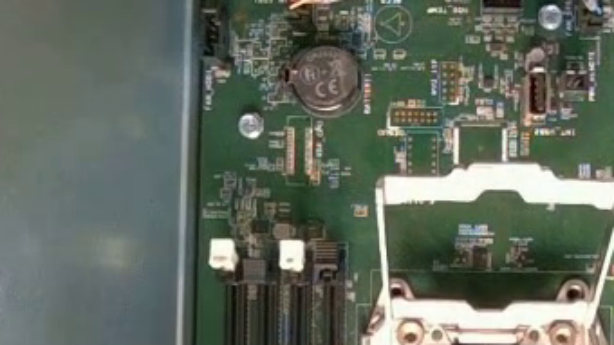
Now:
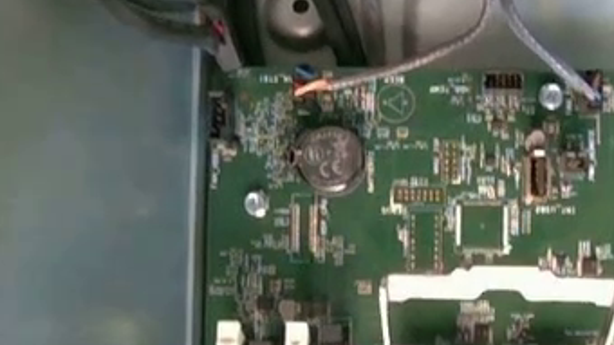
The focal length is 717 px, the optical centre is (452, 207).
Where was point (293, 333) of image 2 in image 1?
[288, 250]
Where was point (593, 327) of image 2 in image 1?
[593, 250]
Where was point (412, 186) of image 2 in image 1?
[409, 108]
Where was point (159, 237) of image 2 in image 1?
[151, 149]
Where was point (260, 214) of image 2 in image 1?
[255, 135]
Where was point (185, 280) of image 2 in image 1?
[177, 200]
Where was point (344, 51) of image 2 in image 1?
out of view
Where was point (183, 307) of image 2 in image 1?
[175, 227]
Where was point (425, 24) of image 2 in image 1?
out of view
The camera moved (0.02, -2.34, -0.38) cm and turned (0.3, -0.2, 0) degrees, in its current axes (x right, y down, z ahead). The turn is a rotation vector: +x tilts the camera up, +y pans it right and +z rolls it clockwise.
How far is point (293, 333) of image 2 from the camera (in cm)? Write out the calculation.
In image 1: (288, 250)
Lens distortion: small
With the camera's turn undone = (288, 250) rotated by (-0.3, 0.2, 0) degrees = (291, 254)
Parallax in y = 254 − 333 = -79 px
Pixels from centre = 254 − 207 = 47 px
Depth = (focal length × move down − pixels from centre × move ahead) ÷ parallax = (717 × (-2.34) − 47 × (-0.38)) ÷ (-79) = (-1677.78 − (-17.86)) ÷ (-79) = -1659.92 ÷ (-79) = 21.0 cm
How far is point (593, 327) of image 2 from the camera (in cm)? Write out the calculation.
In image 1: (593, 250)
Lens distortion: small
With the camera's turn undone = (593, 250) rotated by (-0.3, 0.2, 0) degrees = (596, 254)
Parallax in y = 254 − 327 = -73 px
Pixels from centre = 254 − 207 = 47 px
Depth = (focal length × move down − pixels from centre × move ahead) ÷ parallax = (717 × (-2.34) − 47 × (-0.38)) ÷ (-73) = (-1677.78 − (-17.86)) ÷ (-73) = -1659.92 ÷ (-73) = 22.7 cm
